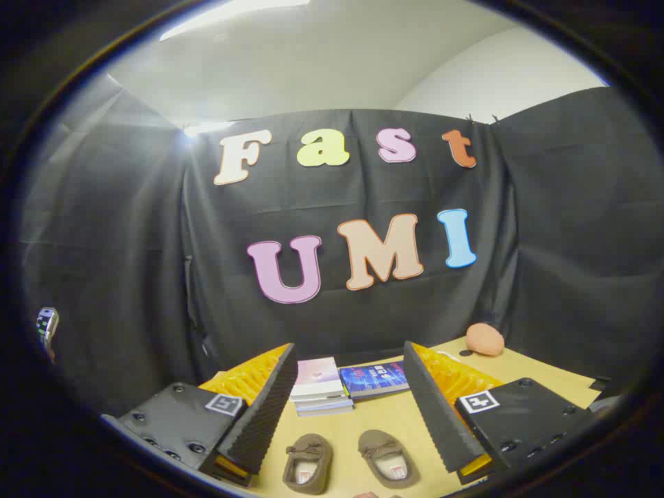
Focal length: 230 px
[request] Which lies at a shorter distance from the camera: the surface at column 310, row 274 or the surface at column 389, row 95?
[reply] The surface at column 310, row 274.
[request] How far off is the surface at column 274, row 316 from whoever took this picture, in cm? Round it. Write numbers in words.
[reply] Ninety-one centimetres.
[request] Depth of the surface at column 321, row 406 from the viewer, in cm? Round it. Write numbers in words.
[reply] Forty-eight centimetres.
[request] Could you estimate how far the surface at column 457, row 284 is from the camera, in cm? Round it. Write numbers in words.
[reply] Ninety-one centimetres.
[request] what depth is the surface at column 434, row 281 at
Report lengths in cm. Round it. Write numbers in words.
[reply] Ninety-one centimetres.
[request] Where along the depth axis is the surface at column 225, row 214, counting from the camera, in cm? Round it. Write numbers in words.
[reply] Ninety-four centimetres.
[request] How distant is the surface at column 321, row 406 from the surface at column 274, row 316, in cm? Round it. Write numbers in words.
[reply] Fifty-one centimetres.
